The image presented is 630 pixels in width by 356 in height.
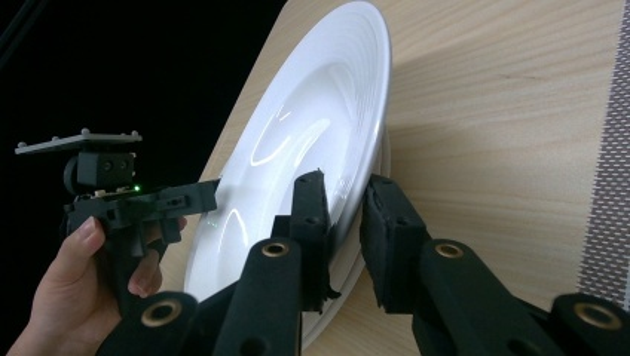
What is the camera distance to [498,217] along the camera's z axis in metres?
0.144

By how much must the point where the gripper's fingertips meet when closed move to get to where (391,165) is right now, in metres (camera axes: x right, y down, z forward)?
(0.041, -0.015, 0.097)

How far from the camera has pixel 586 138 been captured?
13.2 centimetres

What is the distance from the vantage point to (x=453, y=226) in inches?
6.25

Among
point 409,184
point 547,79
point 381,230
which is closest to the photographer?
point 381,230

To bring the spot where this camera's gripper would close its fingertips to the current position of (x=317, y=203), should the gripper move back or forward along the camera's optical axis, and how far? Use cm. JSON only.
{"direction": "back", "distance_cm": 2.6}

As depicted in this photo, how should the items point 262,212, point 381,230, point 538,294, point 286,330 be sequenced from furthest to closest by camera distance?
point 262,212 > point 538,294 > point 381,230 > point 286,330

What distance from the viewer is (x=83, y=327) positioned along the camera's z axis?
25.8 centimetres

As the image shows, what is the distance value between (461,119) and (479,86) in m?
0.022

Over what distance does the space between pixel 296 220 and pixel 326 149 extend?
0.127 m

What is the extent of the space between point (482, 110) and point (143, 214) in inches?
9.47

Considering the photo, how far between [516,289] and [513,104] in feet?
0.301

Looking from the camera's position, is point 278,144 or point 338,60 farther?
point 278,144

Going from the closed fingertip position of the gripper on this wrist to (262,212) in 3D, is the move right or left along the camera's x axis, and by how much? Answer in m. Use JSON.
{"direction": "left", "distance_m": 0.047}

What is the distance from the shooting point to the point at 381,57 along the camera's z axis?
11.1cm

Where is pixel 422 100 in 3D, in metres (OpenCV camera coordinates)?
(0.072, -0.052, 0.214)

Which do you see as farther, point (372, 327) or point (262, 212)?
point (262, 212)

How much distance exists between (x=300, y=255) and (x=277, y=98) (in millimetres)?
197

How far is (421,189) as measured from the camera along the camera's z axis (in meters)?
0.183

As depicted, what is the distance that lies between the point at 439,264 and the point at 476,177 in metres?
0.112

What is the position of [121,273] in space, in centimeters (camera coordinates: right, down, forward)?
(-15.7, 7.8, 26.0)

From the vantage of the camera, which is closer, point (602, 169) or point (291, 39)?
point (602, 169)

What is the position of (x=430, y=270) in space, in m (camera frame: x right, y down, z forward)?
(0.024, 0.019, 0.067)

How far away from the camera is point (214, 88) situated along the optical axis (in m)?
0.851

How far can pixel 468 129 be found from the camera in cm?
17.7

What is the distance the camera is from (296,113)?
0.235 meters

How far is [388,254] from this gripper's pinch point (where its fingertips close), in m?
0.040
